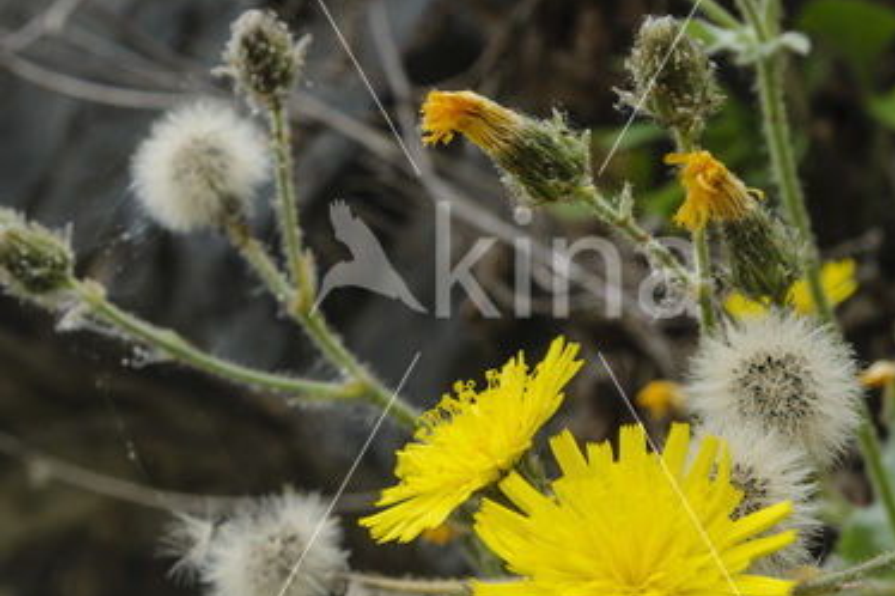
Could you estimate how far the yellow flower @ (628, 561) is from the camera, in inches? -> roughly 7.1 inches
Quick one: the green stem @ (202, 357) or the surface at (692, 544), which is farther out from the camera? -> the green stem @ (202, 357)
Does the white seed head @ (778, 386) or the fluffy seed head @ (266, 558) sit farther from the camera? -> the fluffy seed head
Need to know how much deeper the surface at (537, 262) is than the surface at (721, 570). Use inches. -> roughly 4.0 inches
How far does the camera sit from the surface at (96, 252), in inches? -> roughly 9.3 inches
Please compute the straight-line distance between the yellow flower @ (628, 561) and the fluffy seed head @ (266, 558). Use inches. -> roughly 2.3 inches
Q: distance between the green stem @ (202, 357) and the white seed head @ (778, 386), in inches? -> roughly 2.7 inches
